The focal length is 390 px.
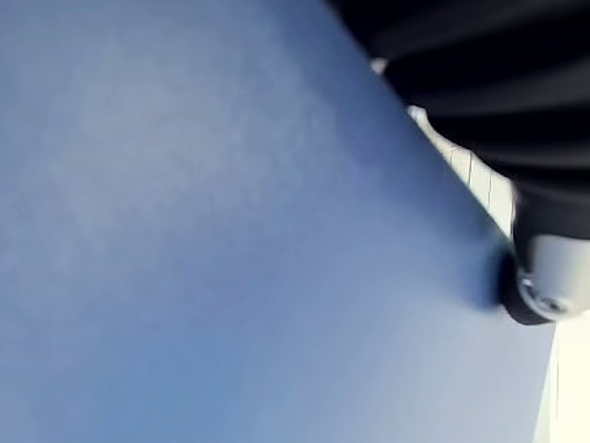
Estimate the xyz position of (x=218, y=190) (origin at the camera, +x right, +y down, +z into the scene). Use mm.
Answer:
(-10, -4, 54)

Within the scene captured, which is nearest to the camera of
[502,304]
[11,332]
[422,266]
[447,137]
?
[11,332]

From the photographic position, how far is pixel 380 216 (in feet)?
0.245

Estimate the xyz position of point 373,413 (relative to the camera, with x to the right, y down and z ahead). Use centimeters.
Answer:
(1.6, 4.0, 7.9)

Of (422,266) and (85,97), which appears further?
(422,266)

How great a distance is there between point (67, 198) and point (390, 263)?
0.056 meters

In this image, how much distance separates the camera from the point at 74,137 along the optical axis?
0.145ft

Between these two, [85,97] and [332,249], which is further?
[332,249]

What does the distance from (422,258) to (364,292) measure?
0.018 m

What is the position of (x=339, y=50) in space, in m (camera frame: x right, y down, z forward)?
(0.007, -0.027, 0.066)

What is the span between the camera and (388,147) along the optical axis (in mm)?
75

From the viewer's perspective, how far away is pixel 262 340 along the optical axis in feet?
0.196

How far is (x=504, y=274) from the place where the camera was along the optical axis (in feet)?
0.343

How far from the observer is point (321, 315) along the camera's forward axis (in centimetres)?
6.7

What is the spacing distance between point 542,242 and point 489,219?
33 millimetres

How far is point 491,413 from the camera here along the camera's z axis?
0.110 m

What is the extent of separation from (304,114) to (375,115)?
16mm

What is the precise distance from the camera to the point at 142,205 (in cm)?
4.8

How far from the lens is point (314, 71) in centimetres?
6.3

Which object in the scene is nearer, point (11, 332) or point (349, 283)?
point (11, 332)

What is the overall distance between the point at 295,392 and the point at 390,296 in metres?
0.028

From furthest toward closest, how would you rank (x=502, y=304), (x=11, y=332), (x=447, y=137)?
(x=502, y=304) → (x=447, y=137) → (x=11, y=332)
